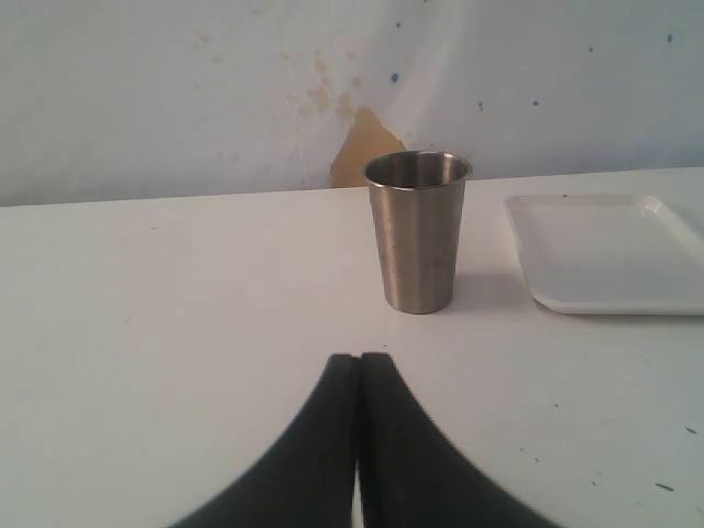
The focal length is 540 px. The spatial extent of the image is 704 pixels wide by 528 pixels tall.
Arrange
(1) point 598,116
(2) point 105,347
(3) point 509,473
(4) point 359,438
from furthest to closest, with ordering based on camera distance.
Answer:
(1) point 598,116 > (2) point 105,347 > (3) point 509,473 > (4) point 359,438

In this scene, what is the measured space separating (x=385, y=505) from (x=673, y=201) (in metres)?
0.696

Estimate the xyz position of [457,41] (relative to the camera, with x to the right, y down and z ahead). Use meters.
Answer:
(0.135, -0.252, 0.691)

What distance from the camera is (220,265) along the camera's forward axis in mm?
571

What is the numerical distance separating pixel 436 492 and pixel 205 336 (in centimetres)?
42.1

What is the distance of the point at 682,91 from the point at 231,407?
27.22 inches

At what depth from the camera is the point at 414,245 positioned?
1.411ft

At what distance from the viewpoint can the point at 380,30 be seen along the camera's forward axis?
687 mm

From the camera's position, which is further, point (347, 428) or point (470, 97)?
point (470, 97)

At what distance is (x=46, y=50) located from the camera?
0.698 m

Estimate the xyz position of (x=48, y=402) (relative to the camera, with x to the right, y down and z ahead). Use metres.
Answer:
(-0.221, 0.119, 0.402)

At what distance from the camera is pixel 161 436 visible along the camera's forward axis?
1.204 ft

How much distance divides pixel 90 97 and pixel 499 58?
54.1 centimetres

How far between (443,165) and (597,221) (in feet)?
0.801

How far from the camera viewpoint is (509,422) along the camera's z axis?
1.176ft

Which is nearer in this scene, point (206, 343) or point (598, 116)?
point (206, 343)

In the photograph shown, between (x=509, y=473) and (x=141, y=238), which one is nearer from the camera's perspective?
(x=509, y=473)

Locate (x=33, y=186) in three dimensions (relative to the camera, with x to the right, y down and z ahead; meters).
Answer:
(-0.458, -0.077, 0.792)

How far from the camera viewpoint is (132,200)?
0.752 meters

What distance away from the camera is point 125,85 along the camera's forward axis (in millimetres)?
720

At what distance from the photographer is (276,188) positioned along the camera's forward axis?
789mm

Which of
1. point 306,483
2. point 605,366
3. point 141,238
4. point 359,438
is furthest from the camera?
point 141,238

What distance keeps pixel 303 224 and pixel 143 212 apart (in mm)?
222
